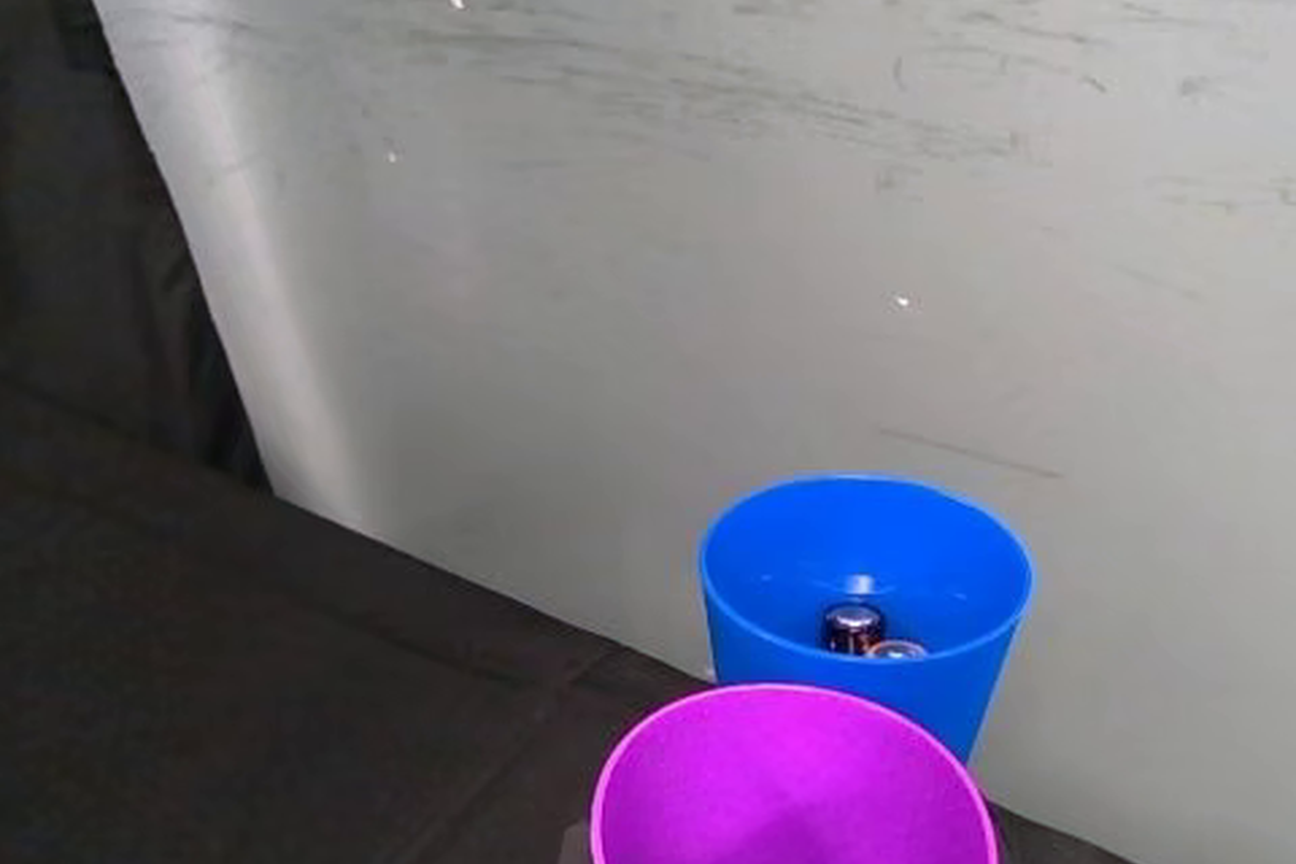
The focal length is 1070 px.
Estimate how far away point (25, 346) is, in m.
0.79
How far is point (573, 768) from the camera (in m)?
0.40
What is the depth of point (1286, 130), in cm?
48.8
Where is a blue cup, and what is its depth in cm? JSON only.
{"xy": [795, 549], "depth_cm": 23.3}
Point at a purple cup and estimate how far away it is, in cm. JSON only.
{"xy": [795, 846], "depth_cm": 14.8}
